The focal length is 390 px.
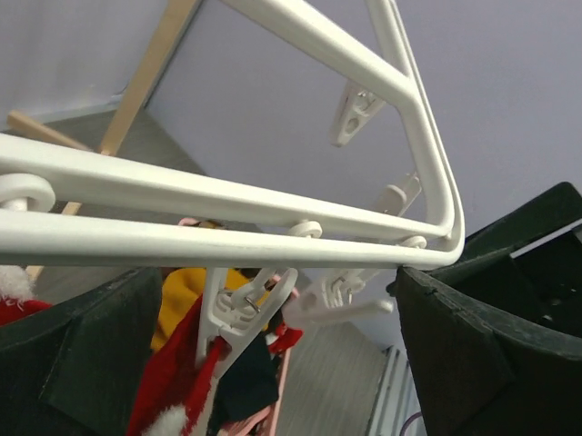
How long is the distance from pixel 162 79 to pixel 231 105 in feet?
0.528

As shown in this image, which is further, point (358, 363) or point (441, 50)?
point (358, 363)

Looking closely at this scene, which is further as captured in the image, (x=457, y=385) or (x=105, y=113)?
(x=105, y=113)

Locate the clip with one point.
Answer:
(247, 304)

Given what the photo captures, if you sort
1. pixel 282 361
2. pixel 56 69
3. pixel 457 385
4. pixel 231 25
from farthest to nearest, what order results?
pixel 231 25, pixel 56 69, pixel 282 361, pixel 457 385

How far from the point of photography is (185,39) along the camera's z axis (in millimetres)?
730

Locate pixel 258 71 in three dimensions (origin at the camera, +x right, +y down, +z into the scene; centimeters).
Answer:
(-5.8, -26.2, 70.1)

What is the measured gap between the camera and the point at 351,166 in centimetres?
70.1

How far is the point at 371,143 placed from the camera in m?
0.673

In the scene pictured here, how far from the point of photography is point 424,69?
23.68 inches

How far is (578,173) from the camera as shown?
22.58 inches

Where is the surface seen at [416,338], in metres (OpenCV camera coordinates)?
(0.038, 0.037, 0.120)

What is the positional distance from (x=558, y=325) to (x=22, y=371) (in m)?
0.246

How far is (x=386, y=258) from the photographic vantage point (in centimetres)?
13.3

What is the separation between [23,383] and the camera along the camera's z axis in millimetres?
68

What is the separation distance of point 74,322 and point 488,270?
215 mm

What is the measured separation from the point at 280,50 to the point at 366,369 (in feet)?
1.928

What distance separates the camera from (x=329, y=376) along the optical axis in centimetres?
65.1
